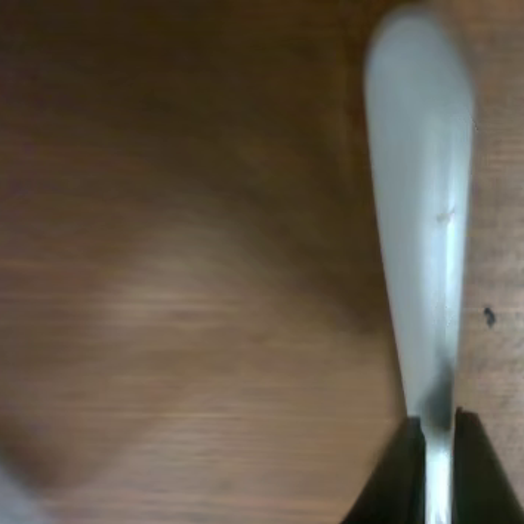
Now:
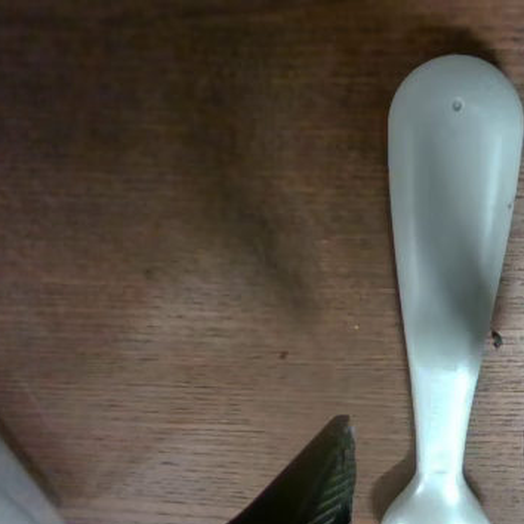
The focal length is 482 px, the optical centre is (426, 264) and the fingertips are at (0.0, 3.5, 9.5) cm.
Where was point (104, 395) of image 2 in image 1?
[72, 386]
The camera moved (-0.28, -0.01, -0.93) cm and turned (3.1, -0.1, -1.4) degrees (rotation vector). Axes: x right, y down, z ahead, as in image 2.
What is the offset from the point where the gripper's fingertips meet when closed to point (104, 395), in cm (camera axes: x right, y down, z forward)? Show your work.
In image 1: (72, 386)
Lens distortion: small
Without the rotation = (72, 386) rotated by (-3.1, 0.1, 1.4) degrees = (65, 405)
Shift in x = 65 − 104 = -39 px
Pixels from centre = 65 − 426 = -361 px
Depth = (focal length × move right − pixels from centre × move ahead) / shift = (482 × (-0.28) − (-361) × (-0.93)) / (-39) = (-134.96 − 335.73) / (-39) = -470.69 / (-39) = 12.1 cm
Right of the camera = (x − centre x) × depth / focal length = (104 − 426) × 12.1 / 482 = -8.1 cm
Down from the camera = (y − centre y) × depth / focal length = (395 − 264) × 12.1 / 482 = 3.3 cm
From the fingertips = (right, down, depth) − fingertips = (-8.1, 3.3, 12.1) − (0.0, 3.5, 9.5) = (-8.1, -0.2, 2.6) cm
Between the fingers? no
